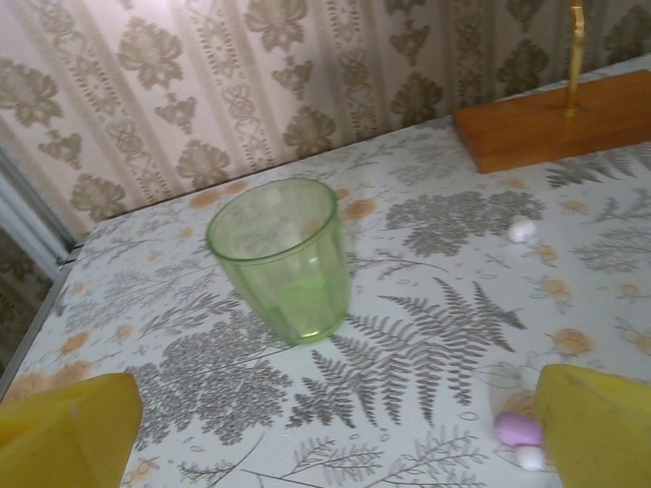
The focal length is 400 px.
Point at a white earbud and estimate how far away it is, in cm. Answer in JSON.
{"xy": [522, 230], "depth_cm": 29.6}
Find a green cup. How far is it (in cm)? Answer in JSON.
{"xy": [280, 254], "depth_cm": 21.0}
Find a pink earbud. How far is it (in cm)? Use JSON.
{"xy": [518, 430], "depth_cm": 18.9}
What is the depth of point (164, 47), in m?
0.424
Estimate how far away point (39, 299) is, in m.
0.482
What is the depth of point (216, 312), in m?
0.323
